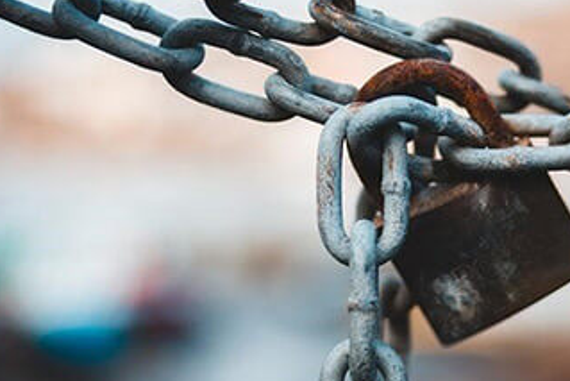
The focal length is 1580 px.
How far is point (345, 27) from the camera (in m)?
0.411
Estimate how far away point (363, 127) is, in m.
0.387
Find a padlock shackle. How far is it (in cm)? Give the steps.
Pixel: (445, 88)
Edges: (381, 70), (515, 135)
Apparent span = sqrt((515 - 381)^2 + (135 - 70)^2) = 149 px
Actual span: about 3.9 cm
Depth = focal length * actual span / apparent span = 1580 * 3.9 / 149 = 41.4 cm
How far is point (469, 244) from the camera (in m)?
0.422
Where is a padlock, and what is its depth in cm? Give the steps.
Pixel: (476, 220)
Edges: (411, 63), (511, 313)
Apparent span = sqrt((511 - 411)^2 + (313 - 63)^2) = 269 px
Actual span: about 7.2 cm
Depth = focal length * actual span / apparent span = 1580 * 7.2 / 269 = 42.3 cm
